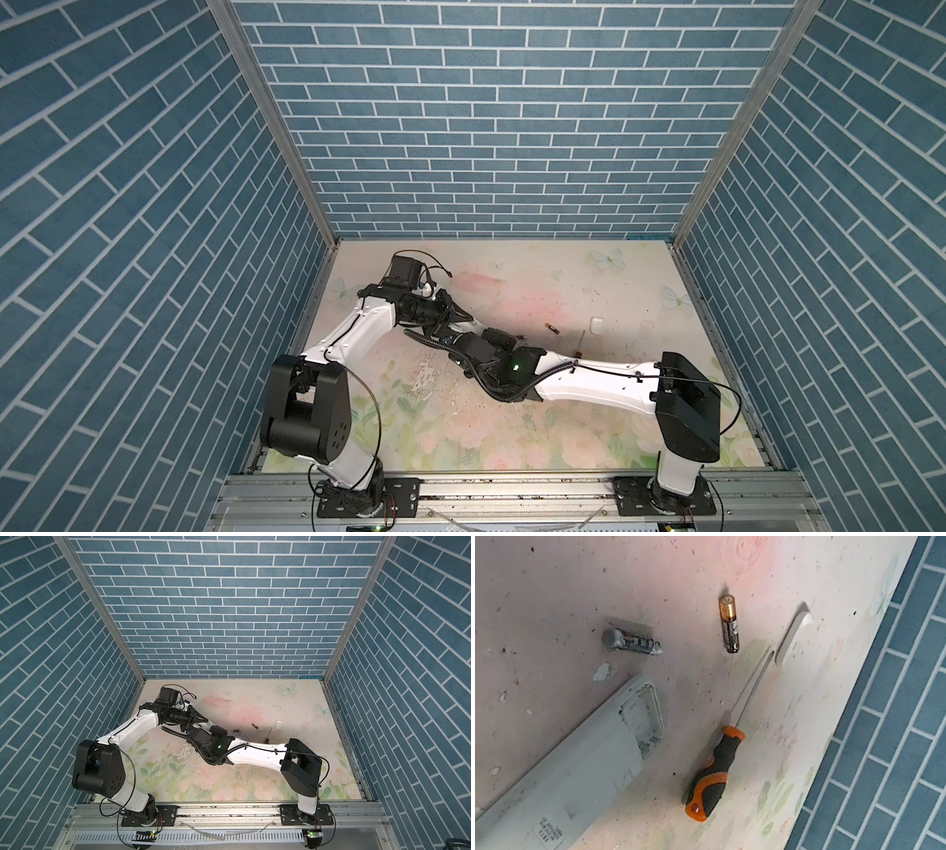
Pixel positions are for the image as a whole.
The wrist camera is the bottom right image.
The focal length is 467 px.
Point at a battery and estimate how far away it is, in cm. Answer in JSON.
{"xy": [730, 623], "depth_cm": 33.2}
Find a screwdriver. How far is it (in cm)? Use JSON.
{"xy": [715, 771], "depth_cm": 39.3}
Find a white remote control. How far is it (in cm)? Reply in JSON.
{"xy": [564, 785], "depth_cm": 24.5}
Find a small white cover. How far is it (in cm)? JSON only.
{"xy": [793, 635], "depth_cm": 42.9}
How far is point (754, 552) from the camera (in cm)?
33.3
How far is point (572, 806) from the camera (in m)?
0.26
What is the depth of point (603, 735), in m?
0.26
